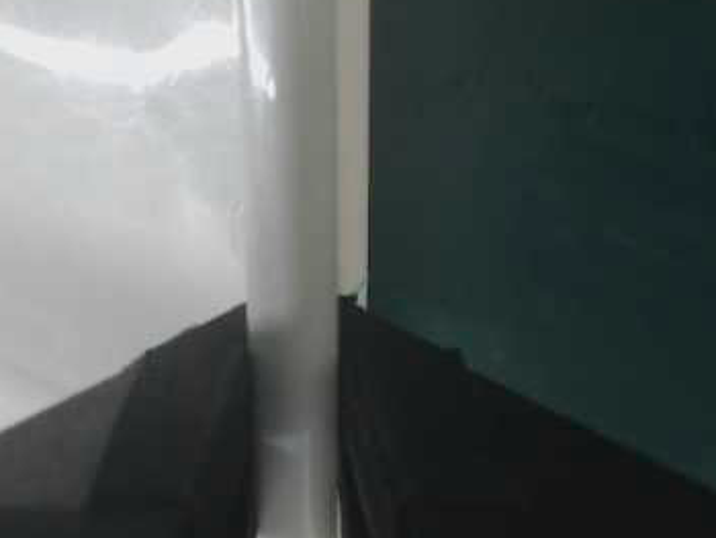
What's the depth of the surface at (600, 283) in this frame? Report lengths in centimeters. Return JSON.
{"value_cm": 15.5}

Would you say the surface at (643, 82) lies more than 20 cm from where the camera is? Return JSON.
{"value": false}

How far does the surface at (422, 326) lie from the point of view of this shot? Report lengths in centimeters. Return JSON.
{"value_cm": 17.6}

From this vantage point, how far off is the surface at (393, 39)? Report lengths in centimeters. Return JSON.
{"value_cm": 16.2}

